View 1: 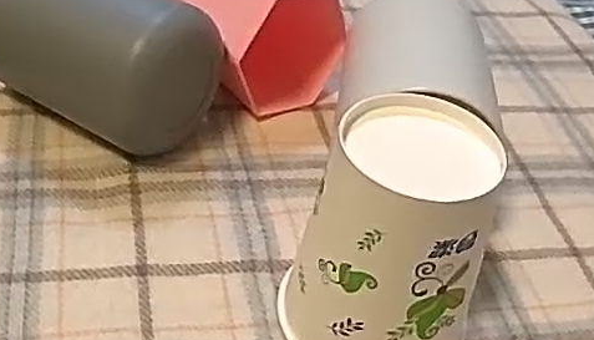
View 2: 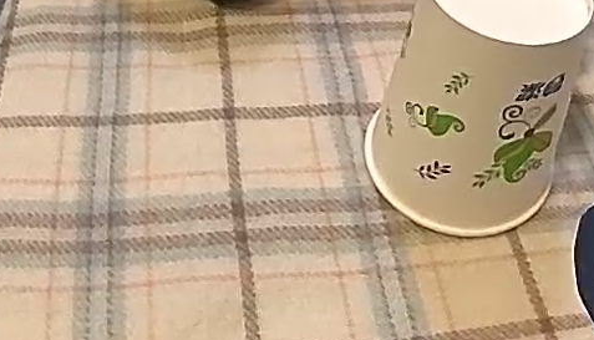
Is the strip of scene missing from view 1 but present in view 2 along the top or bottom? Bottom.
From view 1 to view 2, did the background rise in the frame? Yes.
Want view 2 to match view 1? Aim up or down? Up.
